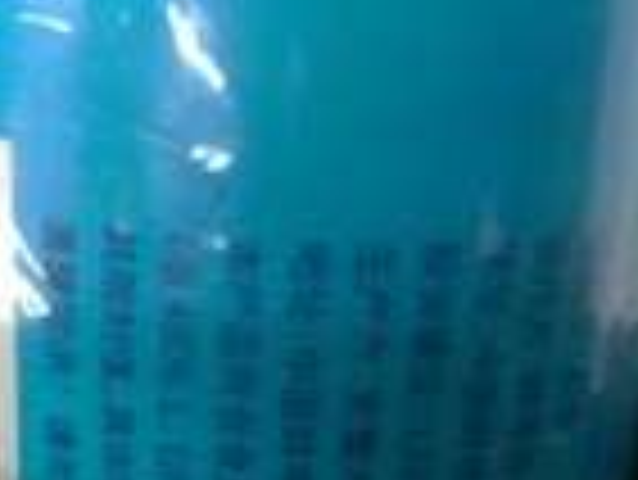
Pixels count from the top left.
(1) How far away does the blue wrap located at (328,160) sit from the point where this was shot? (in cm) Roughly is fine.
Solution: 6 centimeters.
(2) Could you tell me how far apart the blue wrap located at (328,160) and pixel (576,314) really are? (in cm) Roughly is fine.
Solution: 2 centimeters.
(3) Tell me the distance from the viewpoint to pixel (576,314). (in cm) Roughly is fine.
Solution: 6 centimeters.
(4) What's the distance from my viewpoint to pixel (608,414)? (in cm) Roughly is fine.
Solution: 7 centimeters.
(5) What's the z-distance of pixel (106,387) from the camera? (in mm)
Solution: 59 millimeters.
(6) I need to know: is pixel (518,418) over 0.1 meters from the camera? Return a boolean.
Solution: False
